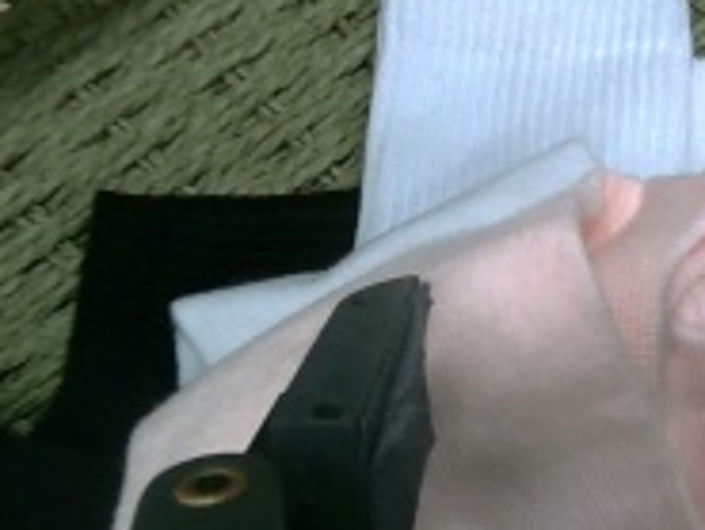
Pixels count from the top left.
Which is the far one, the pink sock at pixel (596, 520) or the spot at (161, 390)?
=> The spot at (161, 390)
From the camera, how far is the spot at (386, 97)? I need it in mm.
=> 181 millimetres
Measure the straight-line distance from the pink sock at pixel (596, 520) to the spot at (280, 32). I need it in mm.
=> 132 millimetres
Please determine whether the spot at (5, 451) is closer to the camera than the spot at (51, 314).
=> Yes
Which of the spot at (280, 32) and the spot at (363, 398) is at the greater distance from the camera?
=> The spot at (280, 32)
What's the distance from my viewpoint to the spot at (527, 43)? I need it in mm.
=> 181 millimetres
